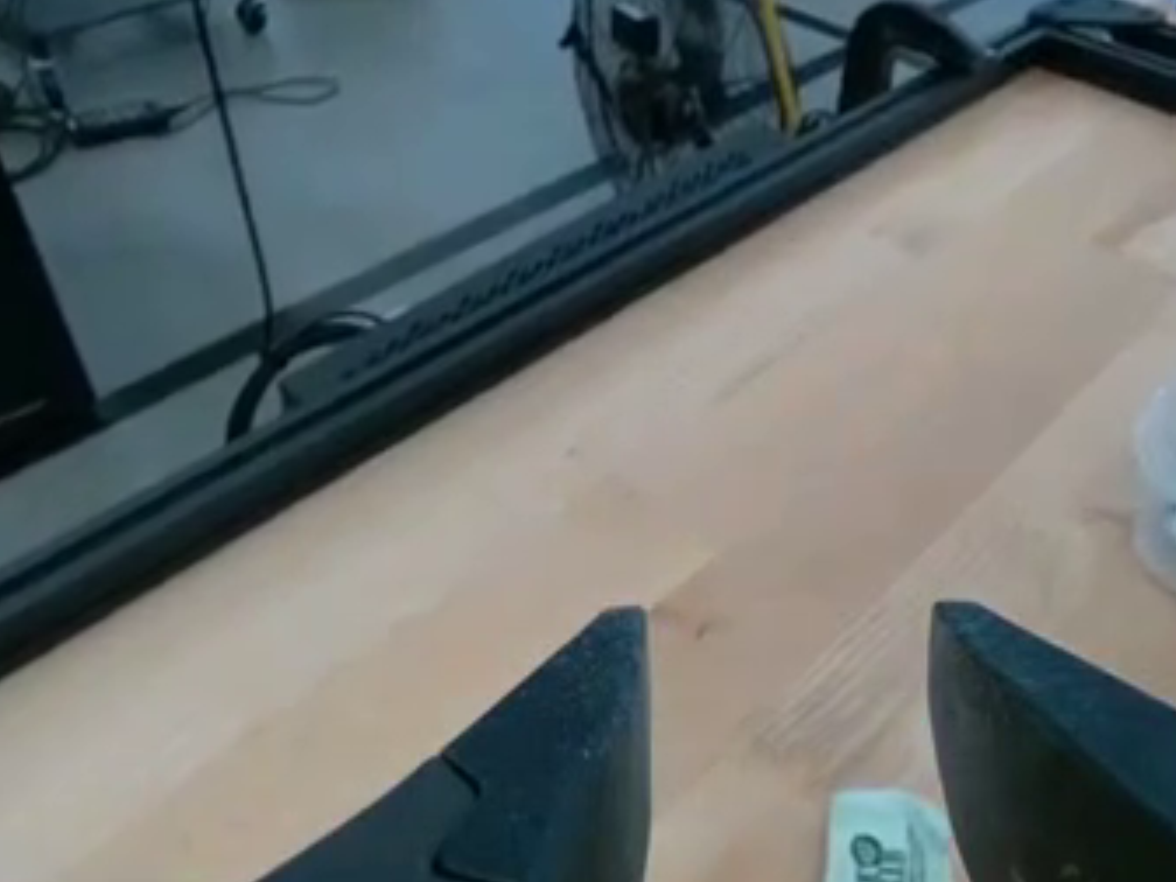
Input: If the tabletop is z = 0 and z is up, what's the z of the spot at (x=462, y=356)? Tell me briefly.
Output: Its height is 0.6 inches.
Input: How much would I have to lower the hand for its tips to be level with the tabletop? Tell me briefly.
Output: I'd estimate 7.1 inches.
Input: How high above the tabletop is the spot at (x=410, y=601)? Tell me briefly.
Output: It's 0.0 inches up.
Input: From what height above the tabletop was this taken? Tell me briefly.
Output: The camera is at 10.5 inches.
